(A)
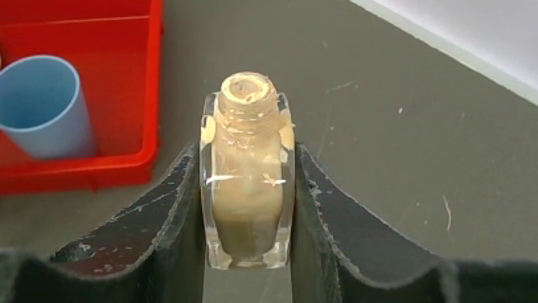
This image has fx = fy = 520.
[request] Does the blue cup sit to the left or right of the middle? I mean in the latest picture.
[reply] left
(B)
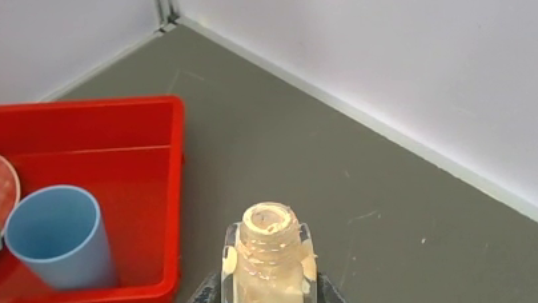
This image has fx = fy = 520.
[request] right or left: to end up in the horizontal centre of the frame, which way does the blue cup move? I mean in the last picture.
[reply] right
